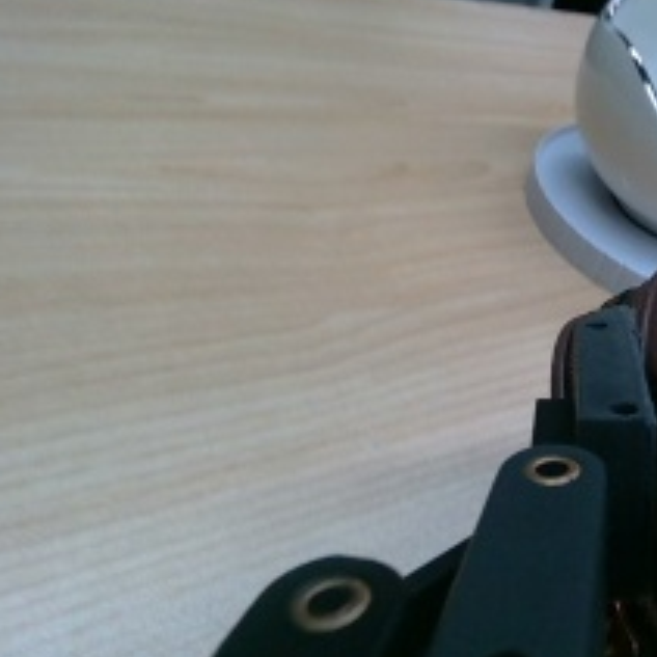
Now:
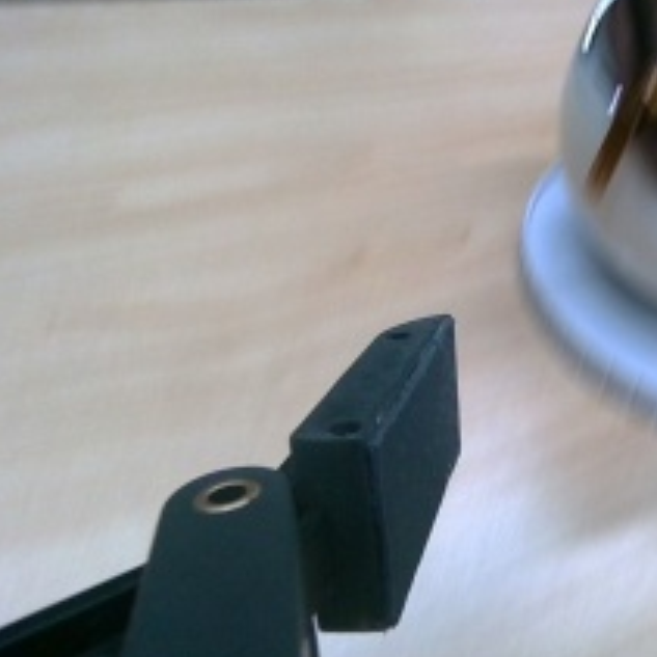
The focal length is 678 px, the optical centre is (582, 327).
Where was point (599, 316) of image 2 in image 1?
[594, 223]
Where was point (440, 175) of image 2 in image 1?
[462, 126]
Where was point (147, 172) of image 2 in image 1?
[228, 85]
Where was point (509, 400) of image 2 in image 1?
[524, 272]
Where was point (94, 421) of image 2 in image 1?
[210, 236]
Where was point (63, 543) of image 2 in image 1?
[197, 304]
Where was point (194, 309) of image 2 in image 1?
[277, 179]
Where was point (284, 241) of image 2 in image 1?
[343, 148]
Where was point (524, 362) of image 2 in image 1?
[534, 252]
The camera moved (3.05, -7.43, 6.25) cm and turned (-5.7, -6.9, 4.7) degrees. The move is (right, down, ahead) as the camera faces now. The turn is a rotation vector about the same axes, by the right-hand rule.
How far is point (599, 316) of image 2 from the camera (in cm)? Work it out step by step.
Match in image 1: (594, 223)
Lens distortion: small
Without the rotation = (594, 223) rotated by (5.7, 6.9, -4.7) degrees = (666, 147)
Disparity in y = 147 - 316 = -169 px
Pixels from centre = 147 - 327 = -180 px
Depth = (focal length * move down - pixels from centre * move ahead) / disparity = (678 * (-7.43) - (-180) * 6.25) / (-169) = (-5037.54 - (-1125)) / (-169) = -3912.54 / (-169) = 23.2 cm
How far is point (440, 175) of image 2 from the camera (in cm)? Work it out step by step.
Match in image 1: (462, 126)
Lens distortion: small
Without the rotation = (462, 126) rotated by (5.7, 6.9, -4.7) degrees = (523, 61)
Disparity in y = 61 - 175 = -114 px
Pixels from centre = 61 - 327 = -266 px
Depth = (focal length * move down - pixels from centre * move ahead) / disparity = (678 * (-7.43) - (-266) * 6.25) / (-114) = (-5037.54 - (-1662.5)) / (-114) = -3375.04 / (-114) = 29.6 cm
